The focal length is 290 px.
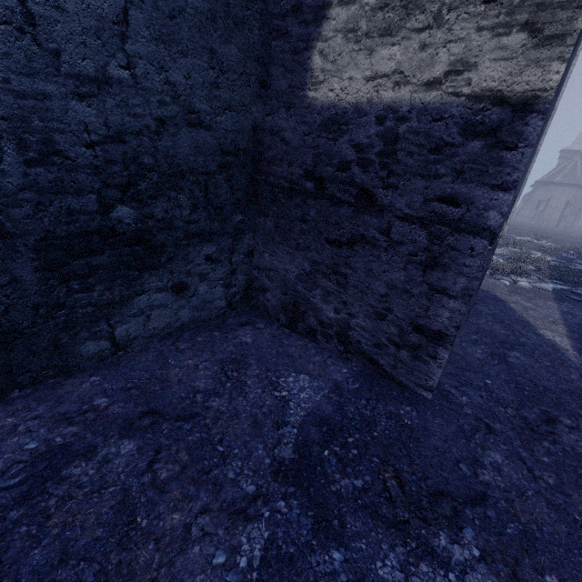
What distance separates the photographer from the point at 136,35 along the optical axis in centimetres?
210

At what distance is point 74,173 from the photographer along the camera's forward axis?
2072 millimetres

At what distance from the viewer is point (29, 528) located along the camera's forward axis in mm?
1475

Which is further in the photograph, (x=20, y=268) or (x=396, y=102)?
(x=396, y=102)

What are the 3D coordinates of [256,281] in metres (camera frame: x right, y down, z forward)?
(-0.46, -0.13, 3.89)

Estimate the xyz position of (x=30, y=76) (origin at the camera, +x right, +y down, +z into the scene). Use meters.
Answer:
(-1.57, -1.29, 1.75)

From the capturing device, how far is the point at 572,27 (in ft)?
5.83

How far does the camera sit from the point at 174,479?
70.9 inches

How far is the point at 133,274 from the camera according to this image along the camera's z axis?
2646mm

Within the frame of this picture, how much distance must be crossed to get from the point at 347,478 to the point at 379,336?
1.41m

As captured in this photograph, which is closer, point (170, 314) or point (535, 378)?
point (170, 314)

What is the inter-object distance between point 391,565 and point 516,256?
41.4 feet

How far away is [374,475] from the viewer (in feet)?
6.64

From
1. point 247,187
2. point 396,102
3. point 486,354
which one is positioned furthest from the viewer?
point 486,354

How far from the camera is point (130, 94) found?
2.18 metres

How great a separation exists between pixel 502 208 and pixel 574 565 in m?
2.25

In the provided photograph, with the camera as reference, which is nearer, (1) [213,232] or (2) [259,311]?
(1) [213,232]

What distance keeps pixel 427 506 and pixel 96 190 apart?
3212 mm

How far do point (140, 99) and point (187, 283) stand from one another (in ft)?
5.45

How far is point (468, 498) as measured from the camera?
77.3 inches

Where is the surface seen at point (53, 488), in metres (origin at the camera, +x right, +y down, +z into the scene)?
(-1.36, 1.13, 1.66)

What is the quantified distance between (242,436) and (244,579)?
823mm

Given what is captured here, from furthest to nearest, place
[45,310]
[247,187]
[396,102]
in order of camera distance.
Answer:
[247,187], [396,102], [45,310]
